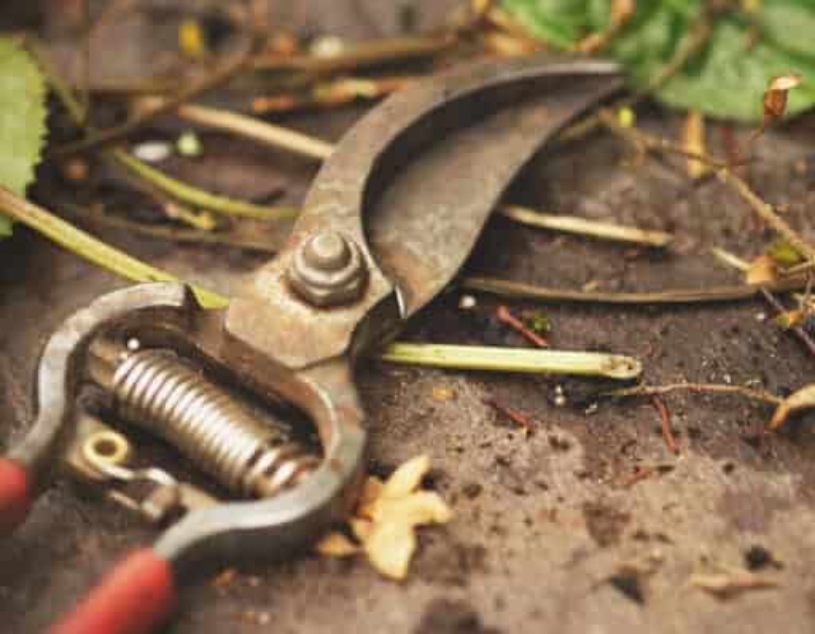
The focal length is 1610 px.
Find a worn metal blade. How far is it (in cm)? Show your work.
Location: (473, 172)
Edge pixels: (384, 271), (572, 64)
Apparent span = √((572 - 384)² + (271 - 64)²) = 280 px
True span ≈ 6.0 cm
Distance = focal length × true span / apparent span = 1610 × 6.0 / 280 = 34.5 cm
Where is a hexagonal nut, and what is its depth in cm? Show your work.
Location: (328, 279)
Edge pixels: (287, 279), (366, 277)
Apparent span = √((366 - 287)² + (279 - 277)²) = 79 px
True span ≈ 1.5 cm
Distance = focal length × true span / apparent span = 1610 × 1.5 / 79 = 30.6 cm
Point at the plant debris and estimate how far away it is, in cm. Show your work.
Location: (390, 520)
Edge pixels: (346, 556), (428, 457)
Apparent span = √((428 - 346)² + (556 - 457)²) = 129 px
True span ≈ 2.4 cm
Distance = focal length × true span / apparent span = 1610 × 2.4 / 129 = 30.0 cm
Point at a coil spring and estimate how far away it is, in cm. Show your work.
Location: (206, 424)
Edge pixels: (116, 367), (296, 481)
Apparent span = √((296 - 116)² + (481 - 367)²) = 213 px
True span ≈ 3.9 cm
Distance = focal length × true span / apparent span = 1610 × 3.9 / 213 = 29.5 cm
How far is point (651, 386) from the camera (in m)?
0.330
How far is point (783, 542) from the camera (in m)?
0.305
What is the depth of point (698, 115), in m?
0.389
